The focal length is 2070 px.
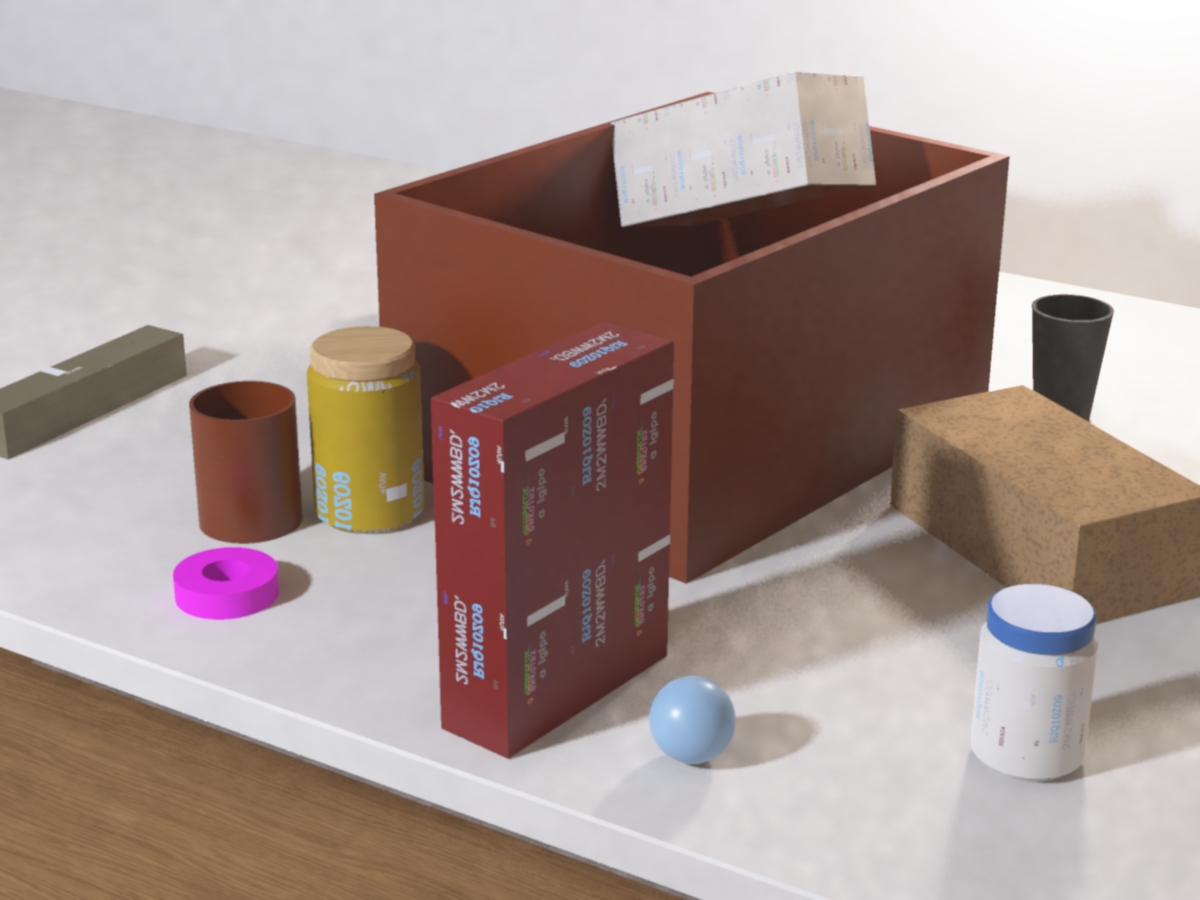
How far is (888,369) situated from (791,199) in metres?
0.170

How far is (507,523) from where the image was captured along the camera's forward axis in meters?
1.169

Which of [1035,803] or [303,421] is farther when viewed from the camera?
[303,421]

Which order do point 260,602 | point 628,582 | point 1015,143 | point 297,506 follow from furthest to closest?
point 1015,143 → point 297,506 → point 260,602 → point 628,582

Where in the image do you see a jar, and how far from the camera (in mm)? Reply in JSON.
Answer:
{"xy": [1034, 682], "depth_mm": 1180}

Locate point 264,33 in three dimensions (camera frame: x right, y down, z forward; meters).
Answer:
(-0.391, -0.486, 2.414)

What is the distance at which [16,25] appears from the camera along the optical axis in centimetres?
261.9

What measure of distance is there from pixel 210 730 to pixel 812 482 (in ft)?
5.196

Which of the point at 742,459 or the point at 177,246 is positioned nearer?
the point at 742,459

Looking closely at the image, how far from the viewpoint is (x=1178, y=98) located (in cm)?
188.3

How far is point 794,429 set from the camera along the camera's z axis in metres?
1.489

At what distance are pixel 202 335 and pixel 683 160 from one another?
1.626 ft

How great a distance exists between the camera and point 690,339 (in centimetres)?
136.2

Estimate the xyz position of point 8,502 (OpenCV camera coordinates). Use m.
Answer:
(-0.443, 0.039, 1.549)

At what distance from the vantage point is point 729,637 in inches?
53.84

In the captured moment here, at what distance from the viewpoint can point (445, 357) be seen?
60.14 inches

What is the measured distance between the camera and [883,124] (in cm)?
204.5

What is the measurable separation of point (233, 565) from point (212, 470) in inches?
3.22
